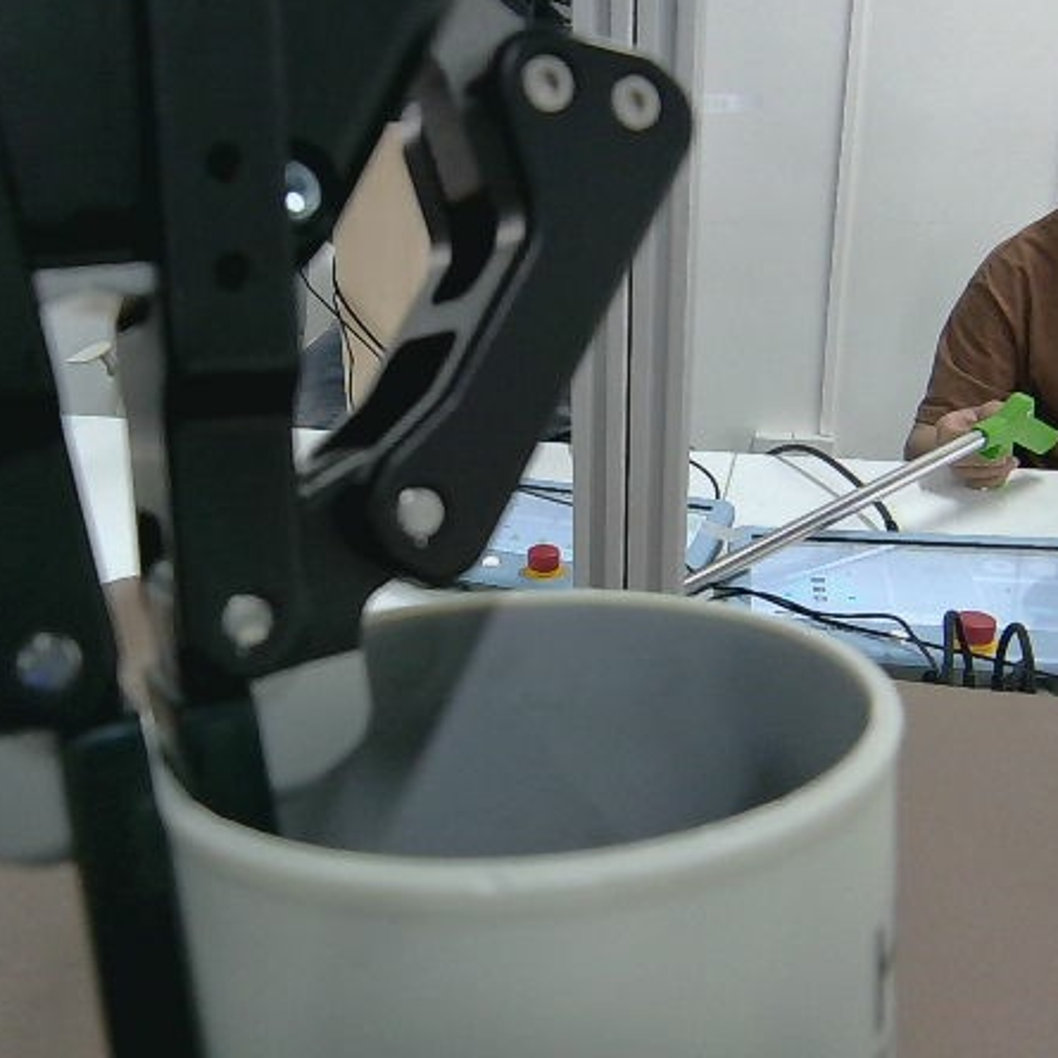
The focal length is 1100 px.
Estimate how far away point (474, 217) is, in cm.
12.4
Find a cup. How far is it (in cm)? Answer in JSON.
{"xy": [628, 866], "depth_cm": 8.7}
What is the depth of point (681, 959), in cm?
8.9
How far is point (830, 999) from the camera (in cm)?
9.9
